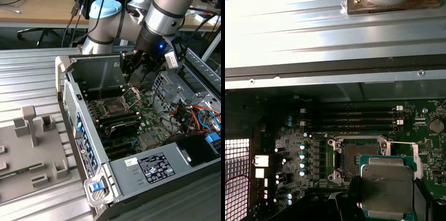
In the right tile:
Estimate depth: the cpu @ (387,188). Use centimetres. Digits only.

15

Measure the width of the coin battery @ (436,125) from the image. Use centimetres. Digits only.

2

